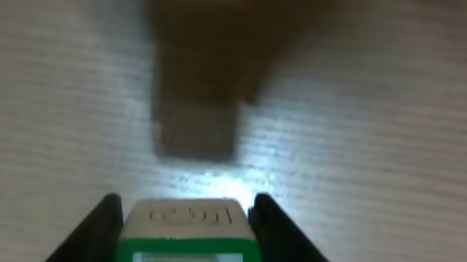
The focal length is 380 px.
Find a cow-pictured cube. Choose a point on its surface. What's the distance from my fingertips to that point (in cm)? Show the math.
Where the fingertips would meet: at (177, 216), depth: about 9.5 cm
Cow-pictured cube: at (186, 246), depth: about 6.5 cm
Ahead = object depth - fingertip depth = 6.5 - 9.5 = -3.0 cm
Right of the fingertips: about 0.2 cm
Down from the fingertips: about -0.6 cm
Total distance = sqrt(ahead^2 + right^2 + down^2) = sqrt((-3.0)^2 + 0.2^2 + (-0.6)^2) = 3.1 cm
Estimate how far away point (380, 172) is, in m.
0.117
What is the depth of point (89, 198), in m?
0.134
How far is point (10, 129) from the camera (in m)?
0.126
